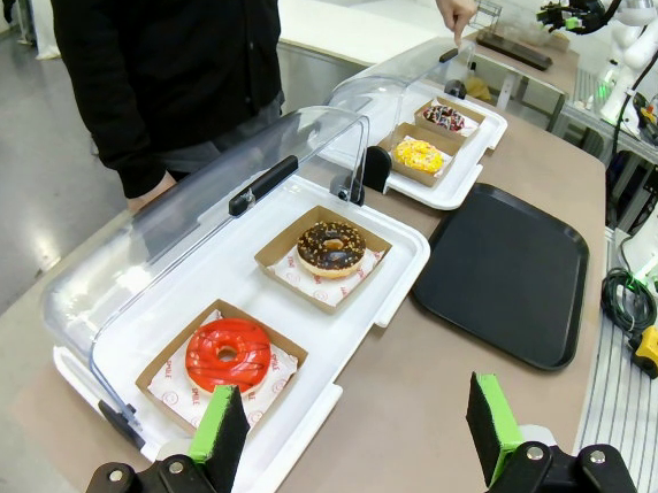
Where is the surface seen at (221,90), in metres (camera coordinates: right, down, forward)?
(-0.177, -0.260, 0.643)

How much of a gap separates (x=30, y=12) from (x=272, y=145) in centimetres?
471.5

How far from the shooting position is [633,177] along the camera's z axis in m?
1.679

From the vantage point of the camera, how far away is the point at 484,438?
109 millimetres

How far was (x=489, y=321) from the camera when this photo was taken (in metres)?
0.540

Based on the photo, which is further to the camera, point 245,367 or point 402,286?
point 402,286

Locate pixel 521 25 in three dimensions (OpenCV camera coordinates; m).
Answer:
(1.121, -1.302, 2.024)

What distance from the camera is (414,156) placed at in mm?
735

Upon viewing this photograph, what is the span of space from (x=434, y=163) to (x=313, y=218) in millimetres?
272

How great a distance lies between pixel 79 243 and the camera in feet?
5.381

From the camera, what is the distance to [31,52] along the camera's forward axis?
337.0 centimetres

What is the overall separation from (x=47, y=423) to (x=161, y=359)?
0.549 feet

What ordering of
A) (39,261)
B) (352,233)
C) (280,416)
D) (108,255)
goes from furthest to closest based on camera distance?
(39,261) → (352,233) → (280,416) → (108,255)

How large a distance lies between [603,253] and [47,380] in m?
0.916

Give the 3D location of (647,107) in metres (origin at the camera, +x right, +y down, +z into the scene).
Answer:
(1.407, -0.634, 1.393)

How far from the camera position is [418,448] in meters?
0.409

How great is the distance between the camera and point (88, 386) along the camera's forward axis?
15.21 inches

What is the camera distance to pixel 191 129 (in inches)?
25.92

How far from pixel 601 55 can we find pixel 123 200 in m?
2.969

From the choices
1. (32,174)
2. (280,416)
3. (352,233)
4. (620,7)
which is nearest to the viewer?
(280,416)

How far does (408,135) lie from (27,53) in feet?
15.355

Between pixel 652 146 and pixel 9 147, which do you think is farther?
pixel 9 147

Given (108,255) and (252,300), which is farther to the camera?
(252,300)
